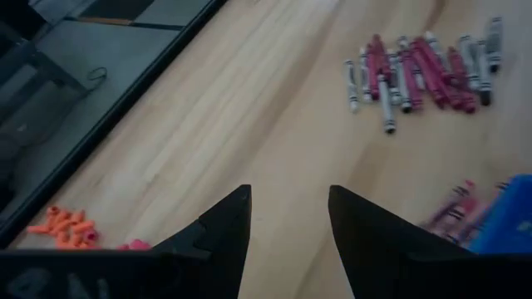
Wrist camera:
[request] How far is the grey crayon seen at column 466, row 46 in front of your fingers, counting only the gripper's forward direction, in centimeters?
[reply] about 21.0 centimeters
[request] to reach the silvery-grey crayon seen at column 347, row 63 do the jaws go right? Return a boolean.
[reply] true
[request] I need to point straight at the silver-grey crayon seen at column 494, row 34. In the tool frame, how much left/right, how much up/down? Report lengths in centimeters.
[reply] right: 22.8 centimeters, up: 7.6 centimeters
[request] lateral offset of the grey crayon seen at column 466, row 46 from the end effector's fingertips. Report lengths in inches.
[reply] right: 7.9 inches
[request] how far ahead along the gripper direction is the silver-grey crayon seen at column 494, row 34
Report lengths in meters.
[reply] about 0.212 meters
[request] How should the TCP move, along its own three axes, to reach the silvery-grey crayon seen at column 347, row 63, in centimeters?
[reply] right: 8.9 centimeters, up: 4.5 centimeters, forward: 26.0 centimeters
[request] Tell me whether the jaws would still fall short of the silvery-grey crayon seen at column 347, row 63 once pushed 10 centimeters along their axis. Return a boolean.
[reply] true
